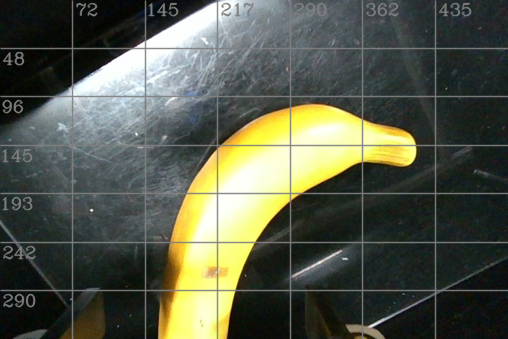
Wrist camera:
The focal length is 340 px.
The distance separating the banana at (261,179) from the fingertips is 6.4 centimetres.
